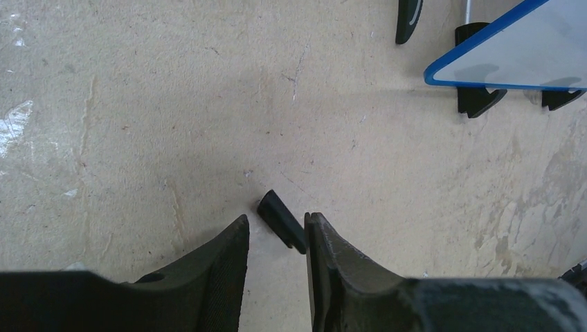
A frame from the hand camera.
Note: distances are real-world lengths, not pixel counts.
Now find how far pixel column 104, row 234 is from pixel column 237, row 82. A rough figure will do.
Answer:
Around 100 millimetres.
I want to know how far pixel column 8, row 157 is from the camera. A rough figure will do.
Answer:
Approximately 121 millimetres.
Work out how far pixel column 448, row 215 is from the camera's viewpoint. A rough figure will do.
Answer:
About 265 millimetres from the camera.
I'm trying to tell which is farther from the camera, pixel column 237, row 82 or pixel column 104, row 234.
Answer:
My answer is pixel column 237, row 82.
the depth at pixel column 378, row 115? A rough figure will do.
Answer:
214 millimetres or so.
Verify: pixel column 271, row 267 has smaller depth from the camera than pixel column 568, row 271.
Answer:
yes
